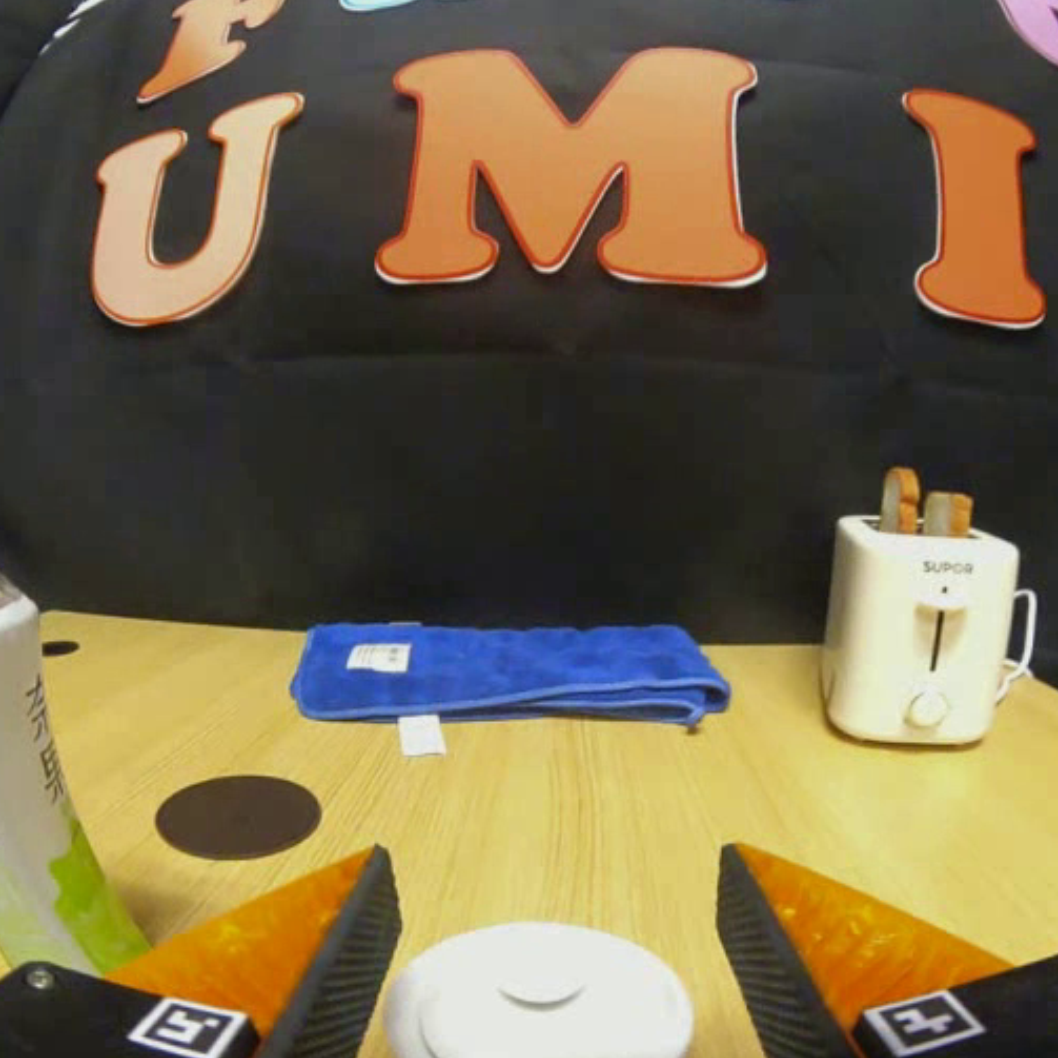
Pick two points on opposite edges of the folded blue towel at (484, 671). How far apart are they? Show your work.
True size ≈ 36.0 cm
Edge pixels: (297, 669), (720, 675)
Apparent size = √((720 − 297)² + (675 − 669)²) = 423 px
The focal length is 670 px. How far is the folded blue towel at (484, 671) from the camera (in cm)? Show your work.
Depth = focal length × true size ÷ apparent size = 670 × 36.0 ÷ 423 = 57.0 cm
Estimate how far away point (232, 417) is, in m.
0.67
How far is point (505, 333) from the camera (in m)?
0.64
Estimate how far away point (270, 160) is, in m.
0.60
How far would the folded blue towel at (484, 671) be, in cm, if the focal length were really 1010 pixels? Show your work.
Depth = focal length × true size ÷ apparent size = 1010 × 36.0 ÷ 423 = 86.0 cm
